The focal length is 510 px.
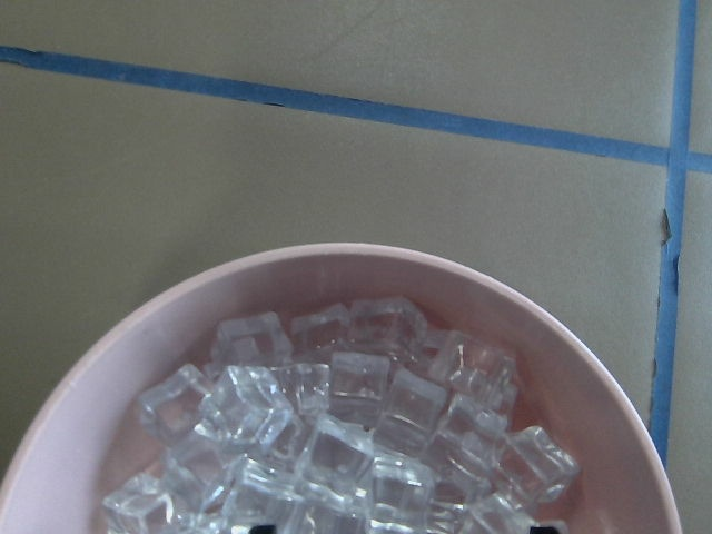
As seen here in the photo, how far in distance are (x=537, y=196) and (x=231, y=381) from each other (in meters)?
0.18

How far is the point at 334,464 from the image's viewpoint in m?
0.18

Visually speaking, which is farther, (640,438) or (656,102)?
(656,102)

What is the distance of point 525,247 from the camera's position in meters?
0.26

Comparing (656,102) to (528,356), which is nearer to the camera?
(528,356)

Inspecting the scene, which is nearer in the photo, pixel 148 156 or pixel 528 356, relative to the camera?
pixel 528 356

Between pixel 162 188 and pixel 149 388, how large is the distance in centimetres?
10.7

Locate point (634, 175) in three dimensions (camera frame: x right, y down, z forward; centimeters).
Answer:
(14.4, -4.7, 26.8)

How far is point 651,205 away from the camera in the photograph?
267 millimetres

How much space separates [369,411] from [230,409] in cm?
5.1

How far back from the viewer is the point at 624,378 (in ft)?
0.84

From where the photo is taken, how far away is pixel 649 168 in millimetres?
269

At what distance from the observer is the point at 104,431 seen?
17.8 cm

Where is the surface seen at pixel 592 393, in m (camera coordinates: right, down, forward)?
(0.076, 0.041, 0.165)

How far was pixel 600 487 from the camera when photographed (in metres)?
0.18

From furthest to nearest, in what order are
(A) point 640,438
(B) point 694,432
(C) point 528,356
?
(B) point 694,432 → (C) point 528,356 → (A) point 640,438

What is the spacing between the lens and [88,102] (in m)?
0.26

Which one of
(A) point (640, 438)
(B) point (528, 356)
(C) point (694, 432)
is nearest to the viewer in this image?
(A) point (640, 438)

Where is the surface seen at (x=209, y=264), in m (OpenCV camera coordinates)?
(-0.072, -0.001, 0.252)

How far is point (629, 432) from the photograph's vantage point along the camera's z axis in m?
0.16

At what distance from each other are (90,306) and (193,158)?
87 millimetres

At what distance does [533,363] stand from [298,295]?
88mm

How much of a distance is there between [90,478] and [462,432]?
134 millimetres
